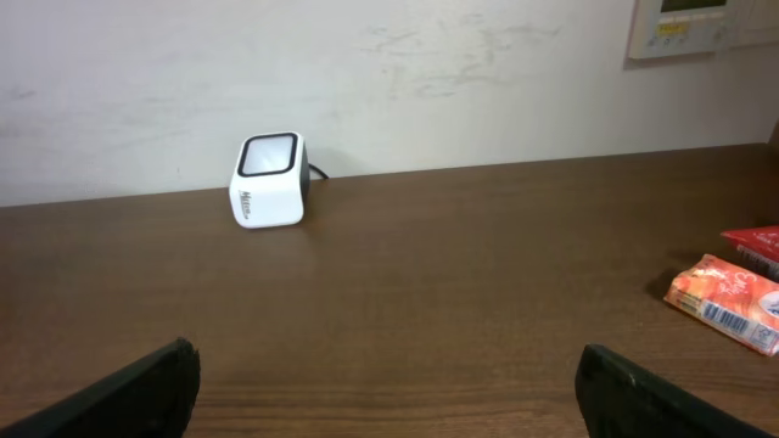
To center on the packet seen at (x=721, y=292), the arm must translate right.
The forward offset of the packet seen at (x=721, y=292) from the gripper's fingertips along the gripper's pointing direction is 18.0 centimeters.
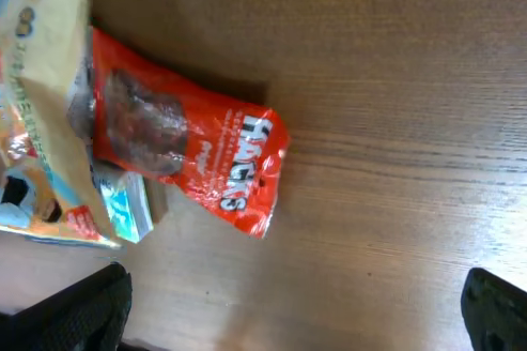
To center on the cream snack packet seen at (x=43, y=202), the arm must translate left.
The forward offset of the cream snack packet seen at (x=43, y=202) from the gripper's fingertips along the gripper's pointing direction is 13.4 centimeters.
